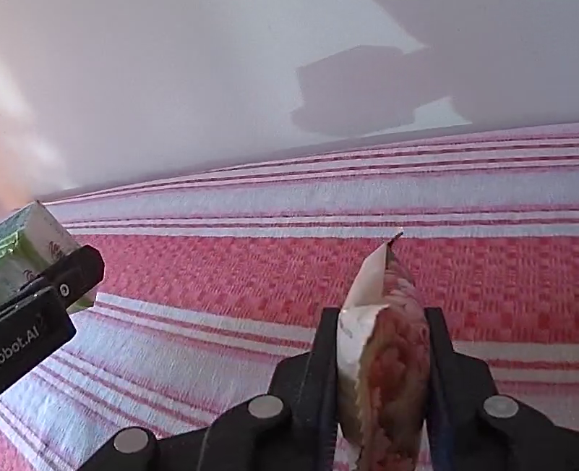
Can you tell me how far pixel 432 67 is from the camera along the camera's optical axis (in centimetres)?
19.8

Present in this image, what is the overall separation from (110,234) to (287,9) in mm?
206

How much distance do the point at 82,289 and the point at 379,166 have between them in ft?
0.535

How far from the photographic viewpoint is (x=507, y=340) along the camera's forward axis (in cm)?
13.5

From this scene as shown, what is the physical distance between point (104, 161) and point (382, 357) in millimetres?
319

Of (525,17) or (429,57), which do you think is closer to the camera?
(525,17)

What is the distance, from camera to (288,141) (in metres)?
0.267

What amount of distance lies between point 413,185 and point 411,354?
137mm

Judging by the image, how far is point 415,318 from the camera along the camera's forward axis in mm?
95

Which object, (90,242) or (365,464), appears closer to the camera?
(365,464)

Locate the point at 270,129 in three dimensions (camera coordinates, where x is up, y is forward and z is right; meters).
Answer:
(0.063, 0.264, -0.012)

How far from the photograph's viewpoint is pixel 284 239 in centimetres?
22.3

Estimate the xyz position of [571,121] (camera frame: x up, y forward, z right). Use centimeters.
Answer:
(5.8, 18.9, 14.4)

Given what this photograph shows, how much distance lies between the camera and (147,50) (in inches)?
9.75

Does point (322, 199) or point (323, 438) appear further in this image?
point (322, 199)

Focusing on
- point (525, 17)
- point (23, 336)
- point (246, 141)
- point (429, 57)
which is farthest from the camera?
point (246, 141)

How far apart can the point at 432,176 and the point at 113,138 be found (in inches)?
9.40

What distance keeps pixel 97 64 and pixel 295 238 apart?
0.609 ft

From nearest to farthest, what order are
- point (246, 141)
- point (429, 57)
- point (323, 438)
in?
point (323, 438)
point (429, 57)
point (246, 141)

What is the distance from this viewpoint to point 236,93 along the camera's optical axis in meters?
0.252

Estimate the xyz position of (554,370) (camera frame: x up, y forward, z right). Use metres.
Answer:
(-0.046, 0.120, 0.083)

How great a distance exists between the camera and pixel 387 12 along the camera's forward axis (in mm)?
185

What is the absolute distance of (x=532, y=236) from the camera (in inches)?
6.24
